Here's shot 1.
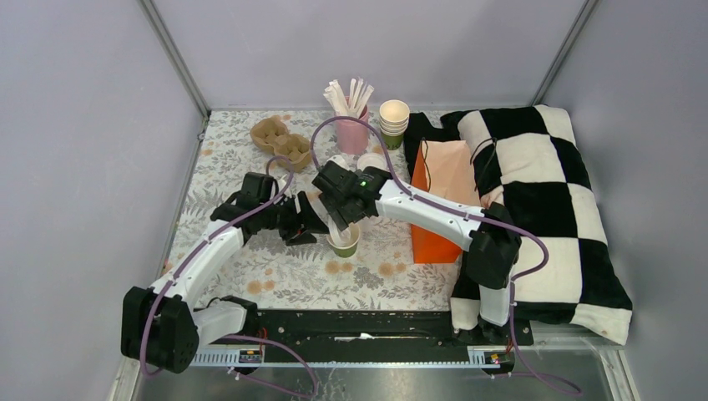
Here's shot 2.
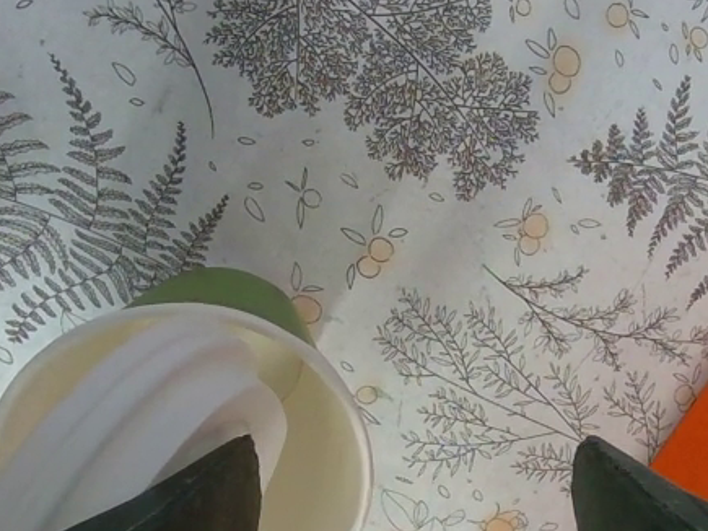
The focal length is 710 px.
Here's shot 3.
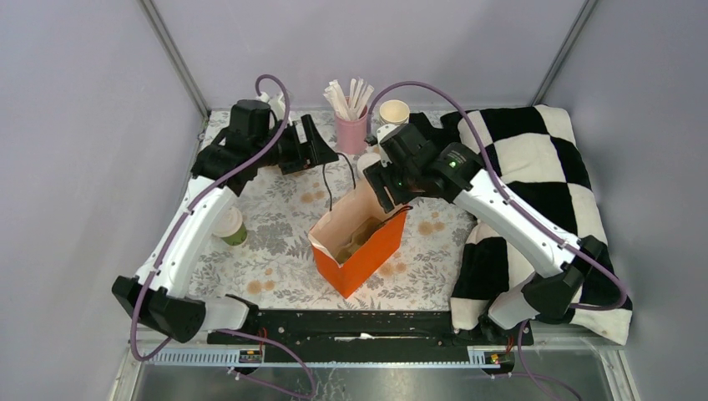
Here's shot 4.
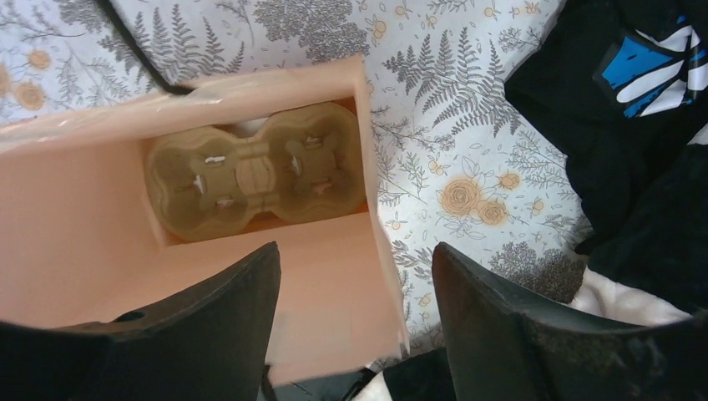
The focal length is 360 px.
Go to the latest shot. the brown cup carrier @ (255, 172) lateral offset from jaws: left by 10 cm
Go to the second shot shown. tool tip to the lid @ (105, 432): 6 cm
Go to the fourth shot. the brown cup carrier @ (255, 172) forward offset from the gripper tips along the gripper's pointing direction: 17 cm
